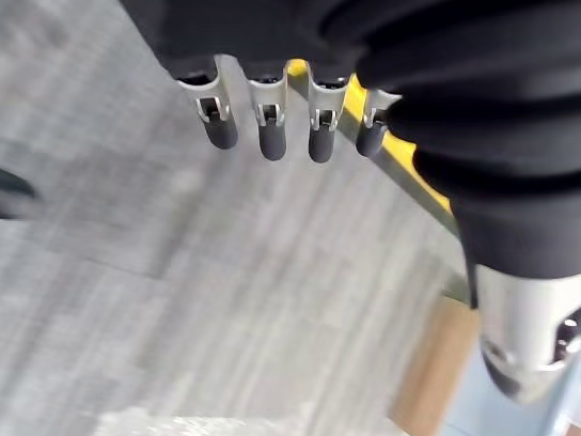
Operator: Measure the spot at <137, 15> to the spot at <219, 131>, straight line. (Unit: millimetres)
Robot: 80
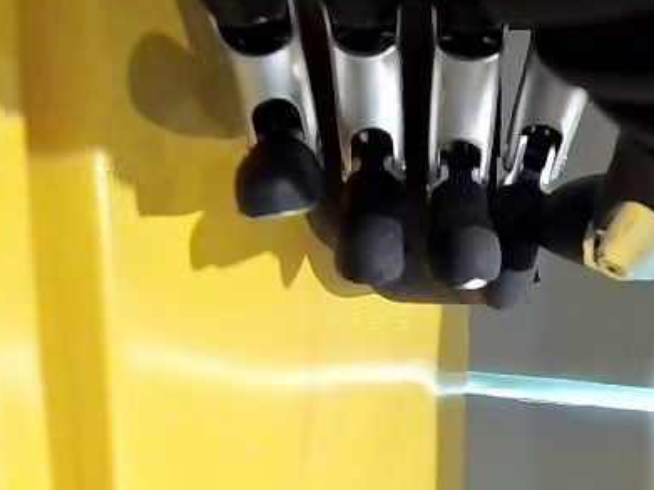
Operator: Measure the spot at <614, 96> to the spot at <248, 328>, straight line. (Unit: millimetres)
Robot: 101
